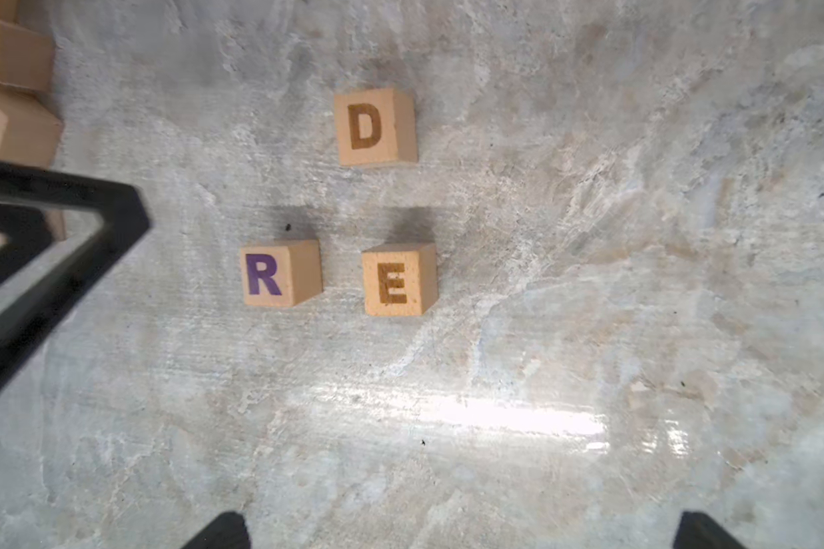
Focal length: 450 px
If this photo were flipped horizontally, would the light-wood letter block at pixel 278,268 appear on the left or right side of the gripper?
right
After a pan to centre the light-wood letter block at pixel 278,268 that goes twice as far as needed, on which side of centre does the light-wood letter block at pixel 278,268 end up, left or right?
right
